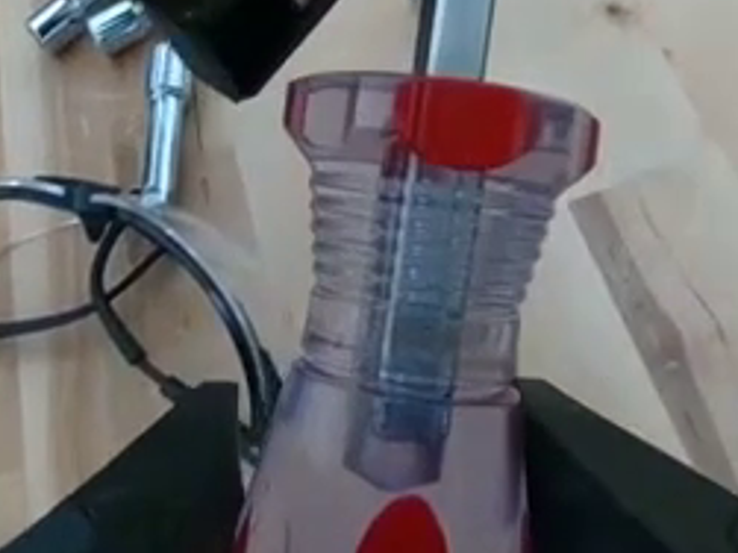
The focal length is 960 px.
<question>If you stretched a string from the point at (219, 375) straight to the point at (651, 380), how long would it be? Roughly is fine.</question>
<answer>119 mm</answer>
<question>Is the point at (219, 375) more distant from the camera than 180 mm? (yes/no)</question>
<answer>yes</answer>
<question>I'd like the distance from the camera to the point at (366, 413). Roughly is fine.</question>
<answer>88 mm</answer>
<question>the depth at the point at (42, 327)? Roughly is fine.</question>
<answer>297 mm</answer>
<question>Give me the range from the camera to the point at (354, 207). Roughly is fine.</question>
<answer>89 mm</answer>
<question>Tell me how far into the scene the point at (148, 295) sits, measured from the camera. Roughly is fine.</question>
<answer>298 mm</answer>
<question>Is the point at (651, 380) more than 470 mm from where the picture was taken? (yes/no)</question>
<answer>no</answer>
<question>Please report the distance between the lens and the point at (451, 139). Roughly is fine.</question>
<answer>85 mm</answer>
